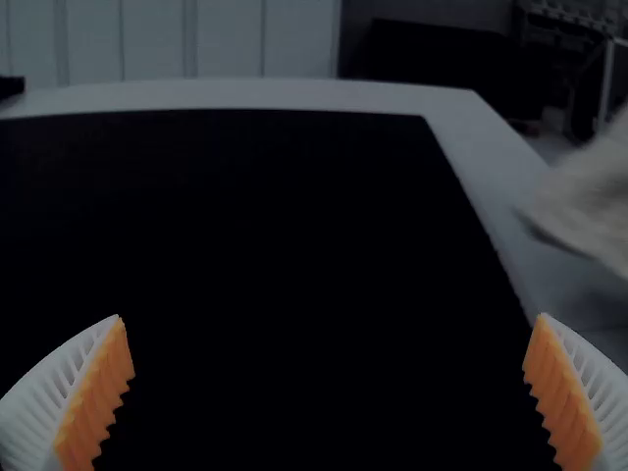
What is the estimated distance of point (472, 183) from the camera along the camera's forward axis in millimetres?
677

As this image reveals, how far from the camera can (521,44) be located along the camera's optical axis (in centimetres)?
311.6

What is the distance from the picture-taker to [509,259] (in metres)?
0.52

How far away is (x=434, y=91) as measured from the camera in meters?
1.05

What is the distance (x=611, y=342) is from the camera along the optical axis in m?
0.41

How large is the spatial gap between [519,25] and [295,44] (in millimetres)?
1512

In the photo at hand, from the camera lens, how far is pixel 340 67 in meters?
3.45

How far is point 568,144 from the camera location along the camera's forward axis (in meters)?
2.88

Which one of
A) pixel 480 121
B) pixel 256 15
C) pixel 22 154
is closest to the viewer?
pixel 22 154

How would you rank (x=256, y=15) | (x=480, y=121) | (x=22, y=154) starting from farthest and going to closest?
(x=256, y=15) → (x=480, y=121) → (x=22, y=154)

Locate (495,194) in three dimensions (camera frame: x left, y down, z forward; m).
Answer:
(-0.219, -0.064, 0.651)

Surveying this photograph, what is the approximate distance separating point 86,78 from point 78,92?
255.5 centimetres

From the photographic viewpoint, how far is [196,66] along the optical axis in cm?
319.0

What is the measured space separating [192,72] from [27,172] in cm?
280.1

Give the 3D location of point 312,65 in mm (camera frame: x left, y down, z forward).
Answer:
(54, -1129, 3241)

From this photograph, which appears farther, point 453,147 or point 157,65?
point 157,65

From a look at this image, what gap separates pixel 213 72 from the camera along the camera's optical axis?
3.23 meters

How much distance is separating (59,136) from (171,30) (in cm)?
266.0

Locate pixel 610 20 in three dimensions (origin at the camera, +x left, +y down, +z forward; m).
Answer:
(-2.065, -1.609, 2.984)

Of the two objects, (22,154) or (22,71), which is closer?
(22,154)

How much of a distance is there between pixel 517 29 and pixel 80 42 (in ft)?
9.59

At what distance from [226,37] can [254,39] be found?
0.18m

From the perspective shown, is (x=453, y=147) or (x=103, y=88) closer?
(x=453, y=147)
